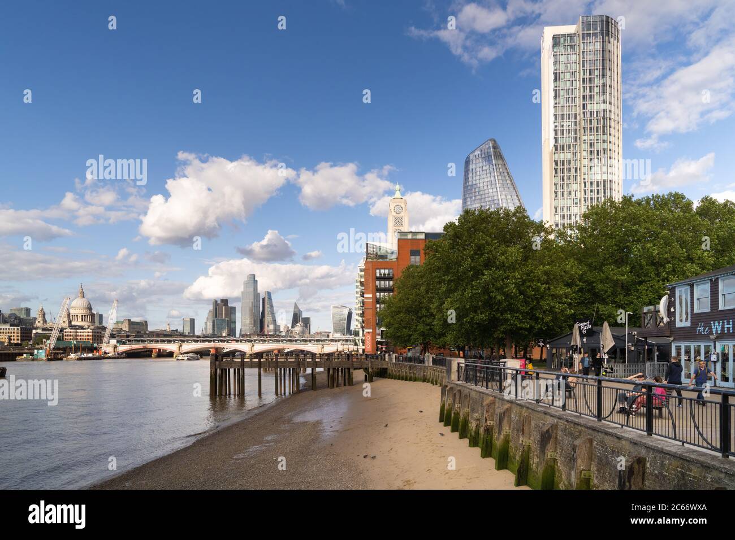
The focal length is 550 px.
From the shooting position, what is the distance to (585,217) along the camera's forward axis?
56.3 meters

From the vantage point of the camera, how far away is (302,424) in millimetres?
33094

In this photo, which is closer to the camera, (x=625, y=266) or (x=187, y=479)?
(x=187, y=479)

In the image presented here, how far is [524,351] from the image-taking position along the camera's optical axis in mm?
53719

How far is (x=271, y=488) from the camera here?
1775 cm

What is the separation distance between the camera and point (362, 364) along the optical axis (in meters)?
65.7

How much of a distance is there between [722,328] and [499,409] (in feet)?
53.3

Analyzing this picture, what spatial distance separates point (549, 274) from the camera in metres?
45.6

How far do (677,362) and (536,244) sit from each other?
30596 millimetres

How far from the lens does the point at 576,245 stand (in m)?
55.5

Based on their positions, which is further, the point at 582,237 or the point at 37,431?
the point at 582,237

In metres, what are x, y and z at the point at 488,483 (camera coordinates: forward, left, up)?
(15.00, -3.28, -5.79)

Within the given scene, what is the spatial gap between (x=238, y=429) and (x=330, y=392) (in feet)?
79.7

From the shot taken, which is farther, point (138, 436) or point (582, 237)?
point (582, 237)

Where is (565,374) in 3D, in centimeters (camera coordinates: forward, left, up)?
(1380, -493, -260)

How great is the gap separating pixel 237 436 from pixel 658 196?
49079 mm

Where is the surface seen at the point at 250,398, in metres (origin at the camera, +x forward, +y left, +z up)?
(57.97, 12.24, -13.49)

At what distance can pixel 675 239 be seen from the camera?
161ft

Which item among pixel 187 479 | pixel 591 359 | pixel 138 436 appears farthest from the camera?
pixel 591 359

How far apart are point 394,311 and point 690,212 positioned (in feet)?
125

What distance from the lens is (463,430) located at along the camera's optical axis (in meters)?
22.0

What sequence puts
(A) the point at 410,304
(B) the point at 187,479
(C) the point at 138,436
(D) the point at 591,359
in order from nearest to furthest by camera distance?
(B) the point at 187,479, (C) the point at 138,436, (D) the point at 591,359, (A) the point at 410,304

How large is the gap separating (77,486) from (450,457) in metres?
14.2
